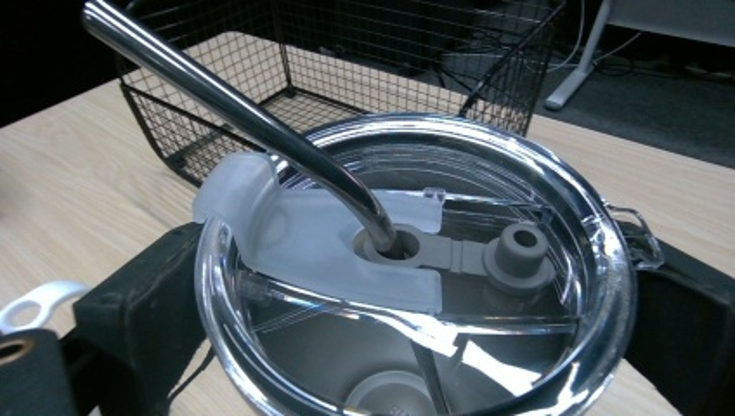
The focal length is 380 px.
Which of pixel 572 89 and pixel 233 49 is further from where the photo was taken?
pixel 572 89

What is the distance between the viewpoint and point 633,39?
63.84 inches

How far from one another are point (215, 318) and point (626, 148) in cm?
47.1

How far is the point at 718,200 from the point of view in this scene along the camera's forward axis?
35.2cm

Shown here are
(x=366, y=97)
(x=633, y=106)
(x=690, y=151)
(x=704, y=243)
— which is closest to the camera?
(x=704, y=243)

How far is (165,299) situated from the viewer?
2.54 inches

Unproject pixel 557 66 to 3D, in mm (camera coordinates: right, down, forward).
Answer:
(916, -678, 1802)

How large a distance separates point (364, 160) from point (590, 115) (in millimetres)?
1739

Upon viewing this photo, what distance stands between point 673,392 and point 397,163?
0.271 feet

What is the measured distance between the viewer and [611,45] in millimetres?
1761

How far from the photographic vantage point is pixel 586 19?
170.7cm

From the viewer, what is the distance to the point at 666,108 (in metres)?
1.561

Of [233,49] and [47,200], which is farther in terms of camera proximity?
[233,49]

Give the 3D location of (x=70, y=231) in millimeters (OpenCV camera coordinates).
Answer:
(-281, 23, 354)

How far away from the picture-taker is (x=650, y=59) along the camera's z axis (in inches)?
71.37

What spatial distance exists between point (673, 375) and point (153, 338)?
0.298ft

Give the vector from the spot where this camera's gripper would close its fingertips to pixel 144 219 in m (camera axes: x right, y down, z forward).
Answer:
(-0.223, 0.005, 0.249)

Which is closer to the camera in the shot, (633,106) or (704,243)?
(704,243)

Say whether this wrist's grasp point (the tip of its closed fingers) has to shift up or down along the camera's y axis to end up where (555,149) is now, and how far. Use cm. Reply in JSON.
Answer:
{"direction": "up", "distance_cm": 7.0}

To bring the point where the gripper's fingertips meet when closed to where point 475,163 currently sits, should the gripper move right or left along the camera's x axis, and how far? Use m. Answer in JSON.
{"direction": "right", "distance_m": 0.023}

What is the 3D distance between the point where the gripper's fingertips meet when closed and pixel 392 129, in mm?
31

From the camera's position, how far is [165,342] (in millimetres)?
65

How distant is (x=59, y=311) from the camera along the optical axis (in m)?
0.291

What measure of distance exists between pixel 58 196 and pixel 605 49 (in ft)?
7.052

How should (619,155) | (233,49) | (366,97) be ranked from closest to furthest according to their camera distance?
(619,155) < (366,97) < (233,49)

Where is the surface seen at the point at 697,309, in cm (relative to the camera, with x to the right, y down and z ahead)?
(5.5, 1.7, 6.2)

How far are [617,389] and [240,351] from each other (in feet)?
0.881
